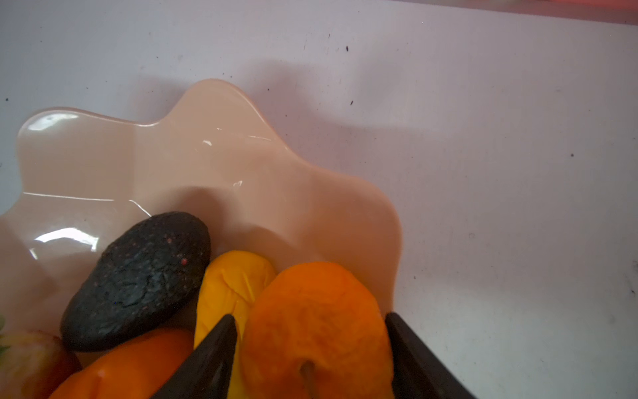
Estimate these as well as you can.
Q1. Looking at the picture, what's the actual width of the black avocado?
A1. 4.9 centimeters

Q2. Now determine: the bowl or the black avocado, which is farther from the camera?
A2. The bowl

